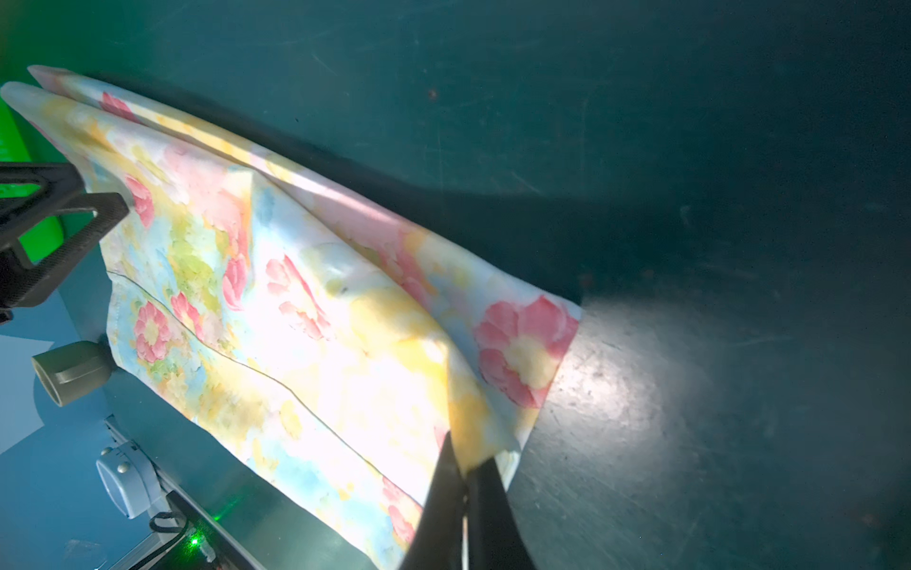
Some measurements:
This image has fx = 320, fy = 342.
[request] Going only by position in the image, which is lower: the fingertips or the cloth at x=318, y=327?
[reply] The fingertips.
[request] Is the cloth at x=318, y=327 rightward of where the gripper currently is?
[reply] No.
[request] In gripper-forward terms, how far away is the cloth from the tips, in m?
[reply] Around 0.067 m.
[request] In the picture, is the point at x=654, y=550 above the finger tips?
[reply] No.
